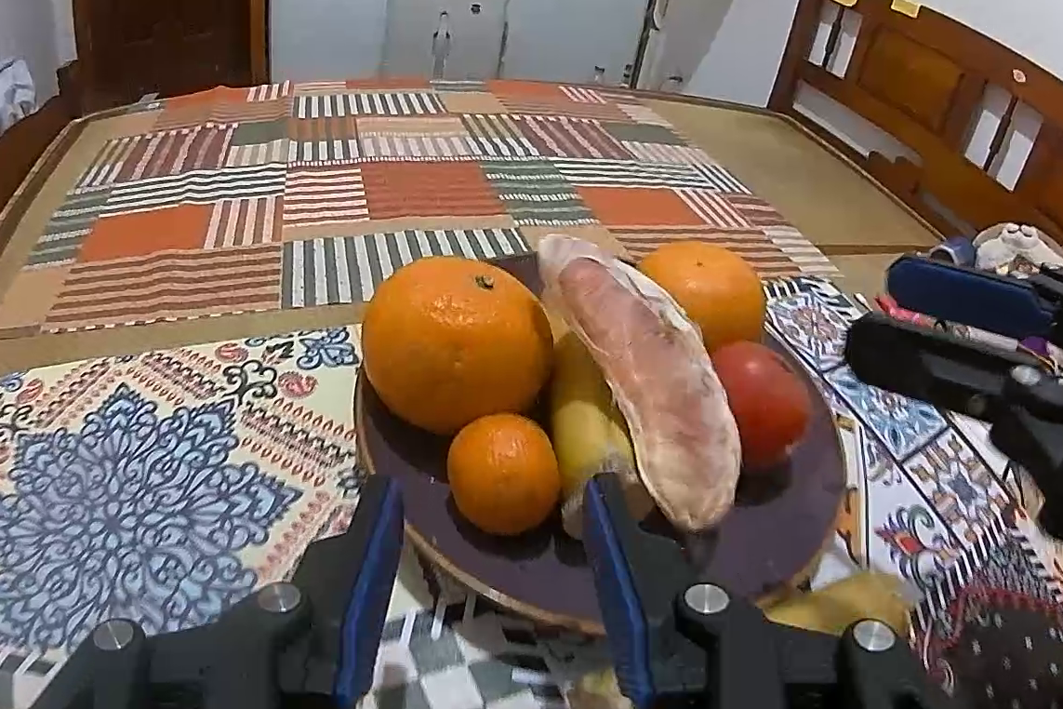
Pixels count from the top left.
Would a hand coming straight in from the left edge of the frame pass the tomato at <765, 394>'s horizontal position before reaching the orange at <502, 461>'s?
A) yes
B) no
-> B
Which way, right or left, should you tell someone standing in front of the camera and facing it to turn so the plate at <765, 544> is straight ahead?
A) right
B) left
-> B
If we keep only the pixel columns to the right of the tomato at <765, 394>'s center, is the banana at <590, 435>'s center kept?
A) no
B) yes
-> A
